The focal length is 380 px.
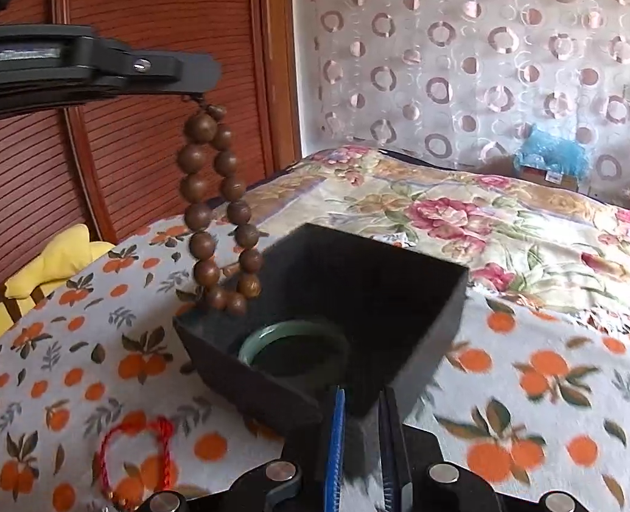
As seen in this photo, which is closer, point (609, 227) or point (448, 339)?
point (448, 339)

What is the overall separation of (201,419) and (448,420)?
0.147 m

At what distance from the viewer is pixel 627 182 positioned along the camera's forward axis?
136.9 centimetres

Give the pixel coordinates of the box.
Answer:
(400,286)

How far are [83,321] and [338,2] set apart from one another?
2.152 metres

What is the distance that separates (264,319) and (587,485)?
0.231m

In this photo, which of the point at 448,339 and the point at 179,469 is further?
the point at 448,339

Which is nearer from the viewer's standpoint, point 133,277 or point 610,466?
point 610,466

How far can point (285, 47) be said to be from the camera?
201.8 cm

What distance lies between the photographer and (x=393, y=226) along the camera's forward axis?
3.232ft

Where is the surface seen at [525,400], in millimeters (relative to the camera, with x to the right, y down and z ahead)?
(125, 84, 187)

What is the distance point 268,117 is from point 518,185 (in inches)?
36.36

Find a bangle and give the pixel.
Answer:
(294, 346)

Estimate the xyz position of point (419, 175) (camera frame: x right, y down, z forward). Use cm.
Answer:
(36.7, -29.8, 129.3)

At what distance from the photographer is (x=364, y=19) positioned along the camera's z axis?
5.847ft

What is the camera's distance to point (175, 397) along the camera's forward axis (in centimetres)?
22.3

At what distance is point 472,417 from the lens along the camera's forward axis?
7.26 inches

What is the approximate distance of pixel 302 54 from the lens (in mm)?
2079

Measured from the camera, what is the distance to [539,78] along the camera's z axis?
1.474m
